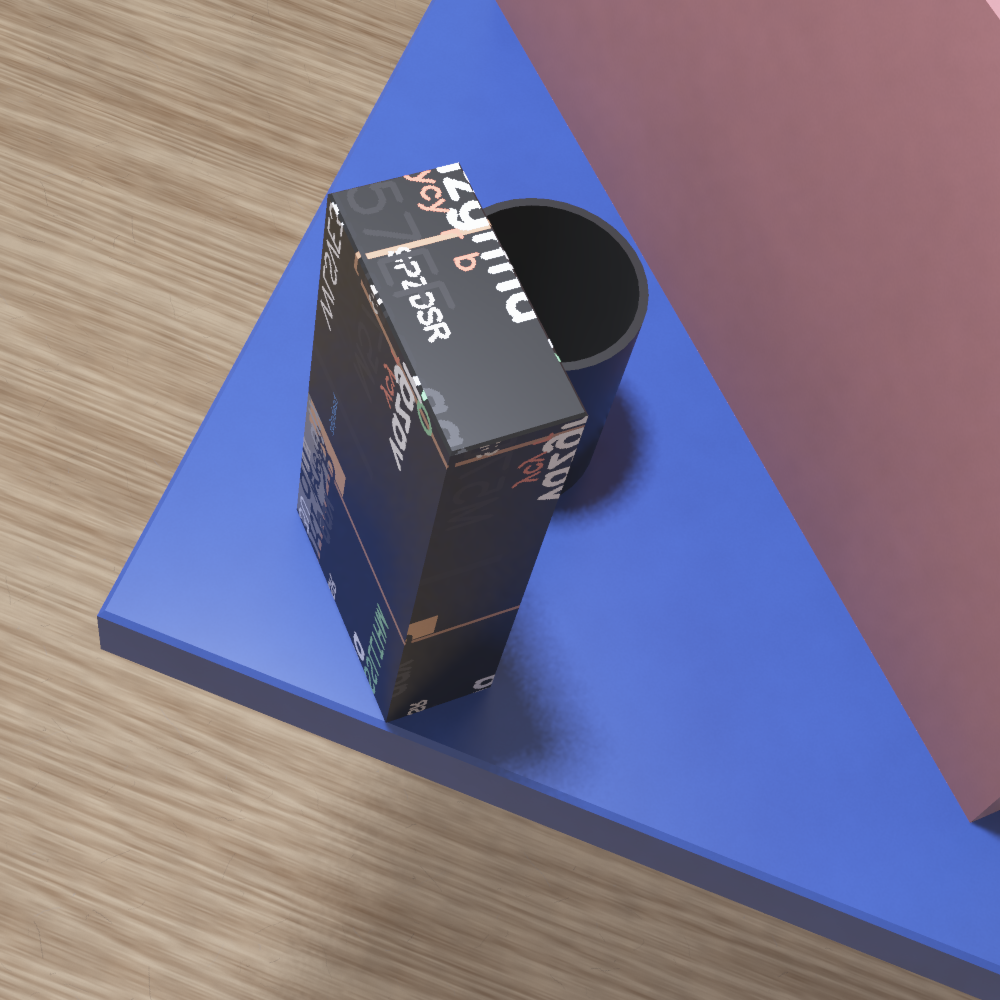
[request] In terms of distance from the camera, does the box at x=428, y=436 exceed the point at x=806, y=342?
[reply] No
[request] In terms of distance from the camera, does the point at x=354, y=903 exceed the point at x=840, y=461?
[reply] Yes
[request] In terms of distance from the camera, does the point at x=302, y=392 exceed the point at x=947, y=287?
[reply] Yes
